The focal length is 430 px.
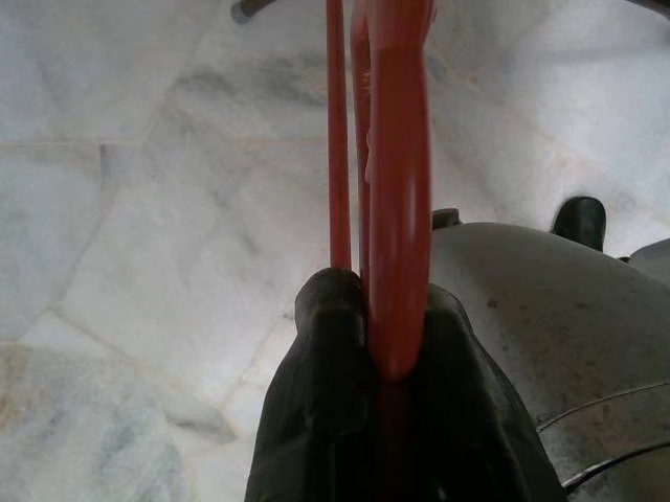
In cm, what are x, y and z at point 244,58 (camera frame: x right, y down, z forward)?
(-13.6, -27.3, 61.2)

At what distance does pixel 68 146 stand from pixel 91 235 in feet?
0.46

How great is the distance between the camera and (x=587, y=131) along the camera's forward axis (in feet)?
1.93

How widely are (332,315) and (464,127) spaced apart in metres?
0.58

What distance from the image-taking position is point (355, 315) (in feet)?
0.23

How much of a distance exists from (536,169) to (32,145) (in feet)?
2.46

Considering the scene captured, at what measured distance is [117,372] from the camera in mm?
702

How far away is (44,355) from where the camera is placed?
0.71 metres

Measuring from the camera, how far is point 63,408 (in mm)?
718

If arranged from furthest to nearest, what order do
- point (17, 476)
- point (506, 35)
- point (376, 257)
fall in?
point (17, 476) > point (506, 35) > point (376, 257)

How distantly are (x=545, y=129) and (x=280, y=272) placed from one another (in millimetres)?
429

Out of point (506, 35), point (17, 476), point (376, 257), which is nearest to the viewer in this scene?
point (376, 257)

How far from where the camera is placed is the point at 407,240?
0.06 m

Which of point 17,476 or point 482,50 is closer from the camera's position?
point 482,50

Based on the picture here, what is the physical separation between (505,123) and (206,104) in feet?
1.40

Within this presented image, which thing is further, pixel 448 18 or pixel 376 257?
pixel 448 18

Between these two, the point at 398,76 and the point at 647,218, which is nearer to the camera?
the point at 398,76

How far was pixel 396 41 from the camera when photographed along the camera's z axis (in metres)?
0.06

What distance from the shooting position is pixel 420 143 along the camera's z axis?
6.3 centimetres

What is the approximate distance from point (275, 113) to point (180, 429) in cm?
53.3

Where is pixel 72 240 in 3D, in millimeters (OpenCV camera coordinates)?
(-420, -14, 672)

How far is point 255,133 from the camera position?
0.62 m

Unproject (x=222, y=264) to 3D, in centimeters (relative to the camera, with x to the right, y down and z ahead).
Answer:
(-17.9, 2.3, 65.7)
